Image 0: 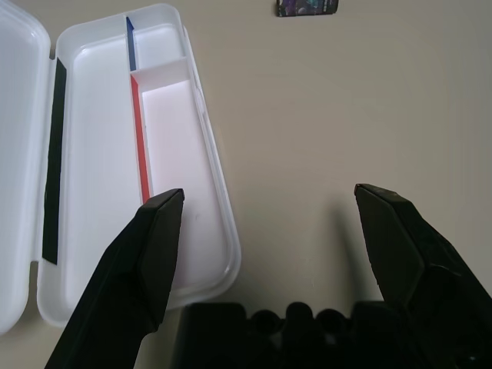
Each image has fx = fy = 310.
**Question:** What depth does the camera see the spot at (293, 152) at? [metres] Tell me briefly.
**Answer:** Somewhere near 0.157 m.

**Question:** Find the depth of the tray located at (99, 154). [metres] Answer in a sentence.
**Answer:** That's 0.167 m.

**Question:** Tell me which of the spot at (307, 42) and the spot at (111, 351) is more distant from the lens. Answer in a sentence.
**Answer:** I think the spot at (307, 42).

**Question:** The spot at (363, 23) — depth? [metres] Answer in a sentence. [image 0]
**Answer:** The spot at (363, 23) sits about 0.200 m away.

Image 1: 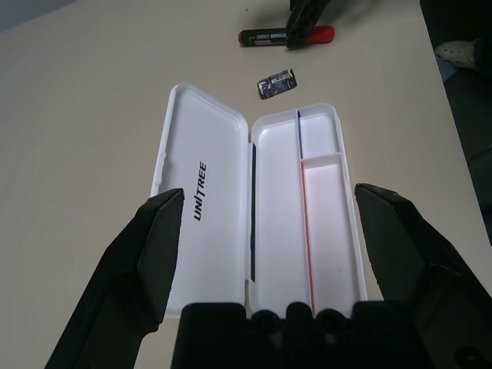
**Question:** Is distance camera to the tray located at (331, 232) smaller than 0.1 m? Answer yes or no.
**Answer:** no

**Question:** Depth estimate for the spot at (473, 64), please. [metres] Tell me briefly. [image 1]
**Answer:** Roughly 1.074 m.

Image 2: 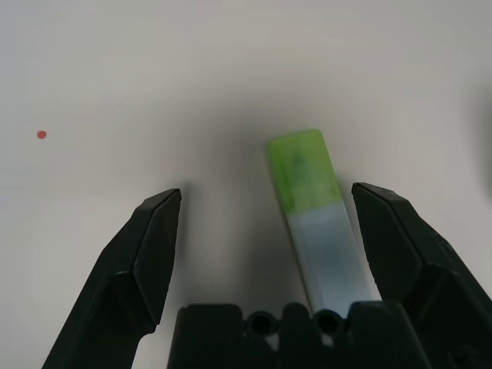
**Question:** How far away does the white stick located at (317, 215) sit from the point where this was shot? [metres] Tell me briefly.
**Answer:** Looks like 0.138 m.

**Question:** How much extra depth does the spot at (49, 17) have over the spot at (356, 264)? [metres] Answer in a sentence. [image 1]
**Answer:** I'd say 0.465 m.

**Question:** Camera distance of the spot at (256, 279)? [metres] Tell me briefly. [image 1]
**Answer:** Estimated at 0.250 m.

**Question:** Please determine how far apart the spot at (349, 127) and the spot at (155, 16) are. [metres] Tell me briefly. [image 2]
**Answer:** Somewhere around 0.119 m.

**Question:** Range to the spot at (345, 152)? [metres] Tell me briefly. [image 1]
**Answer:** 0.279 m or so.

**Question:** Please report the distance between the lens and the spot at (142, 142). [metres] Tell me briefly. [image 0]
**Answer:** Close to 0.165 m.

